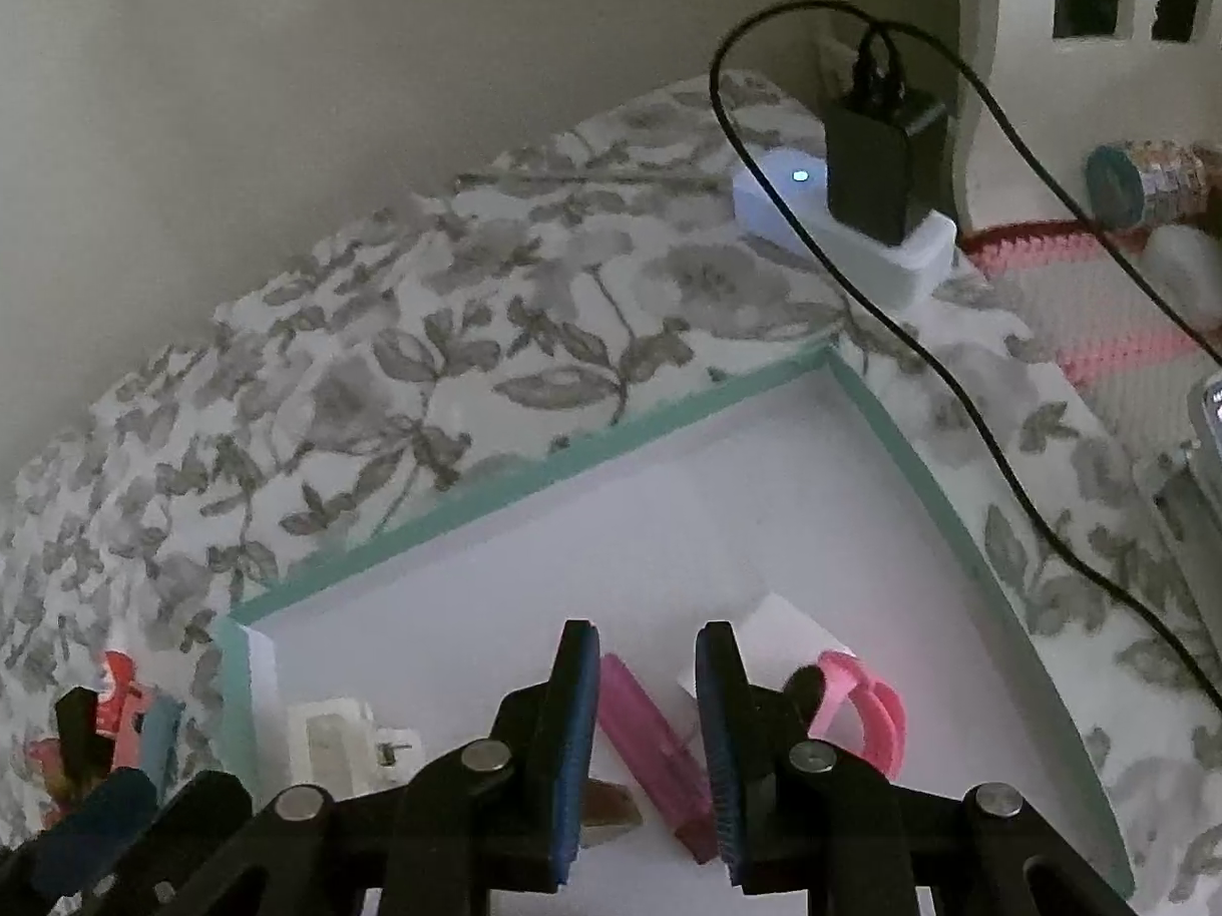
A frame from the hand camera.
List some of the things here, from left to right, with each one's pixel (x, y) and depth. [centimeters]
white plastic part: [337, 746]; 19.4 cm
pink marker: [671, 777]; 18.2 cm
pink scissors: [880, 711]; 15.8 cm
black power adapter: [885, 138]; 20.2 cm
white plastic part: [895, 277]; 25.4 cm

